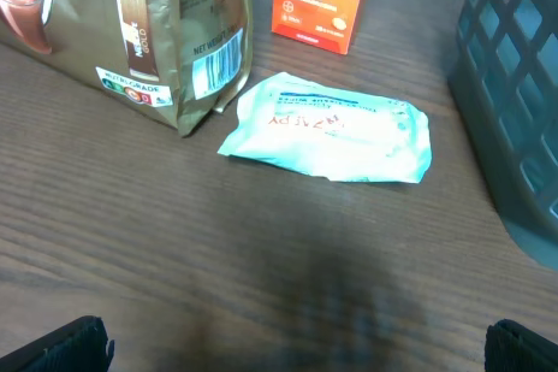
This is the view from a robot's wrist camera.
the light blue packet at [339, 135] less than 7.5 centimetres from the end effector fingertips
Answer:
no
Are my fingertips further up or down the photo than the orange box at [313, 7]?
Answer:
down
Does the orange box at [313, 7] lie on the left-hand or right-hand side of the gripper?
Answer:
right
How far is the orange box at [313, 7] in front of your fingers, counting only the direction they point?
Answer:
roughly 10.5 inches
